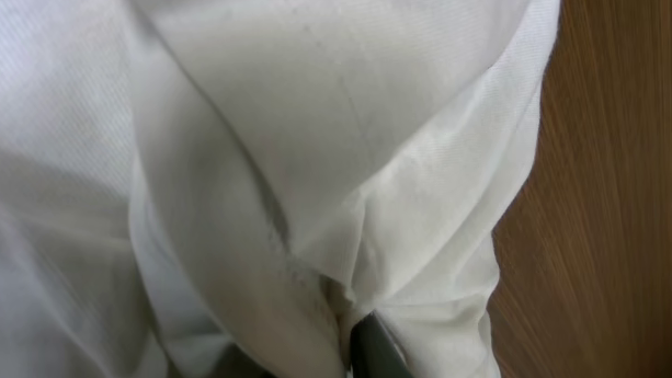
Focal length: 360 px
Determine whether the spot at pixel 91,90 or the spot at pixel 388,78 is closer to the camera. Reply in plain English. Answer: The spot at pixel 91,90.
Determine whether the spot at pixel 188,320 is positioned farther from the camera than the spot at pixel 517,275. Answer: No.
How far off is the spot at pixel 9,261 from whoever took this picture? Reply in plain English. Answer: Close to 2.4 in.
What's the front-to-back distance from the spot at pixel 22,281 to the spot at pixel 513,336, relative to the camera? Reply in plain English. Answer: It's 4.7 in deeper.
